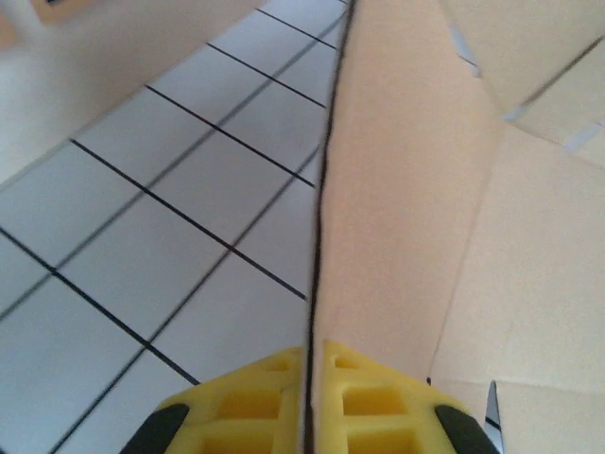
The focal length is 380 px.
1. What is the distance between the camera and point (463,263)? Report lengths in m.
0.241 m
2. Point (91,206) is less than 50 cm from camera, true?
yes
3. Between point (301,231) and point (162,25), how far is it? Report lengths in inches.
10.3 in
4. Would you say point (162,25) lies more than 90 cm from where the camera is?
no
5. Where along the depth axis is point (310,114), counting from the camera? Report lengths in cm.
41.3 cm
